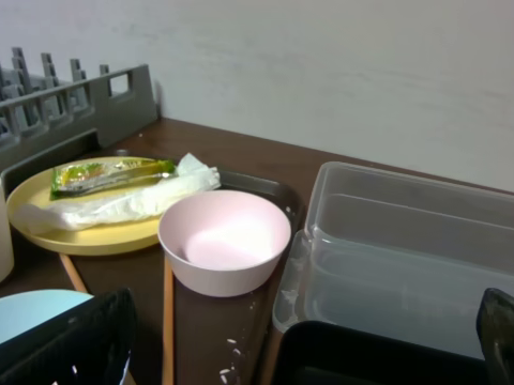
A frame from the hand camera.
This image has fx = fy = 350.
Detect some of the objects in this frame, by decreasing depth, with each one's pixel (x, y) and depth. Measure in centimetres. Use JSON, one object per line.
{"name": "crumpled white tissue", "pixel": [193, 176], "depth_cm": 39.7}
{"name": "green snack wrapper", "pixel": [87, 178], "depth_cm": 39.2}
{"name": "pink bowl", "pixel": [221, 243], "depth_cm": 36.1}
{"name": "yellow plate", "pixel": [103, 240], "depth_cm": 33.8}
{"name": "wooden chopstick", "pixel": [75, 278], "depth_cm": 29.4}
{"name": "dark brown tray", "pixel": [212, 335], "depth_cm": 27.1}
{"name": "wooden chopstick", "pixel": [168, 330], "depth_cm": 26.6}
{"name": "black plastic container", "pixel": [311, 352], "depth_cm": 25.6}

